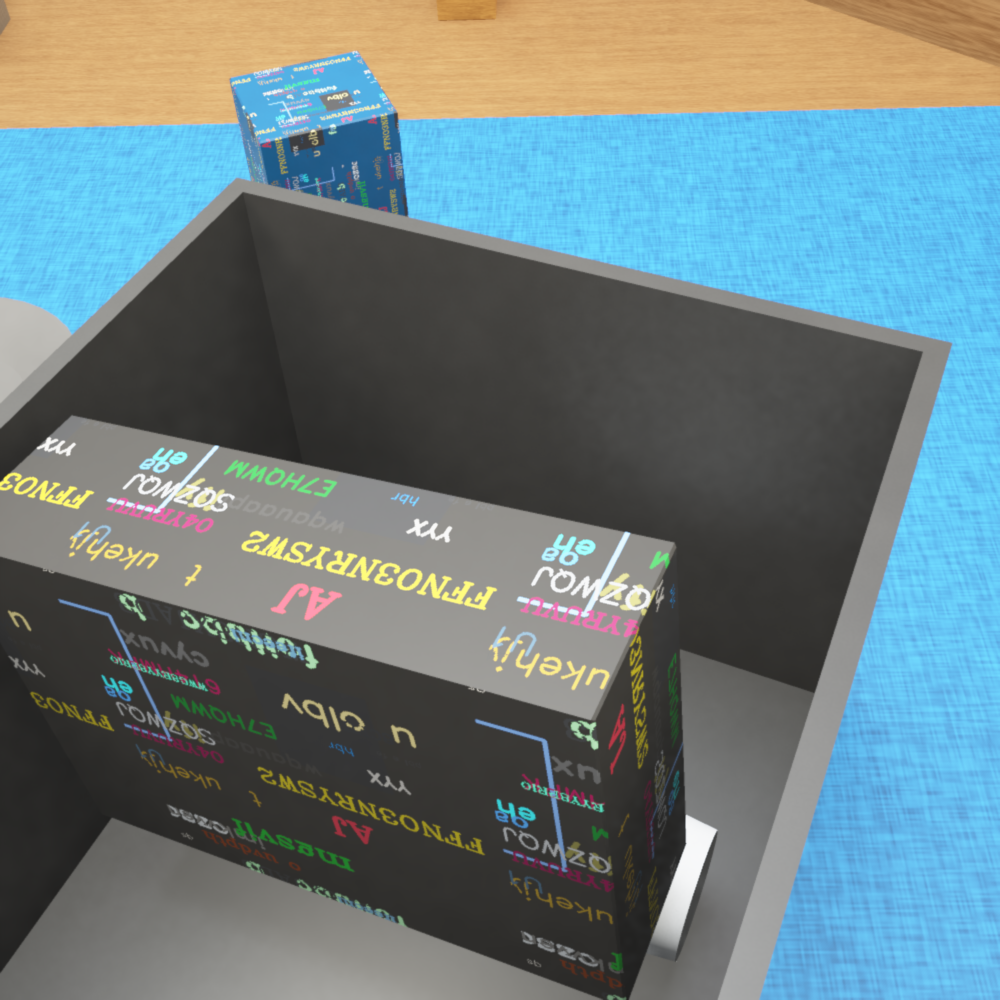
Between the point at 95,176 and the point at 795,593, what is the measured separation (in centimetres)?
66.0

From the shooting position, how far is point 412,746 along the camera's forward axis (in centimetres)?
34.4

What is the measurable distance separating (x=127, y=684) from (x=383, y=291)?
0.206 meters

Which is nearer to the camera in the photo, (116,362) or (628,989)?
(628,989)

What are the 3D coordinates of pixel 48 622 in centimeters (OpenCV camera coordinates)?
(-14.6, 4.0, 39.0)

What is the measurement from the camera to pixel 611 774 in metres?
0.324

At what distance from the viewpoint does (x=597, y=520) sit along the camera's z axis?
22.15 inches

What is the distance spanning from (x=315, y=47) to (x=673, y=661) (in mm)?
2806

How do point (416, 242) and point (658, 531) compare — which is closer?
point (416, 242)

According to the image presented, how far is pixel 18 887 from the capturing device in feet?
1.641

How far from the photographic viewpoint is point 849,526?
49.8cm

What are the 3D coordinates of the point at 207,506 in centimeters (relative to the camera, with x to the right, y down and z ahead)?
(-9.2, 0.2, 37.9)

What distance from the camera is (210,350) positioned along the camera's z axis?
52.1 centimetres

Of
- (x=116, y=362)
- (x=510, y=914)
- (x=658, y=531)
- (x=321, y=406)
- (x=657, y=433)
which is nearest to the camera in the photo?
(x=510, y=914)

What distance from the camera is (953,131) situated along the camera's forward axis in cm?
93.1

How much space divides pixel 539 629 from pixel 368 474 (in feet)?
0.995

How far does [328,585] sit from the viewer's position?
346 millimetres
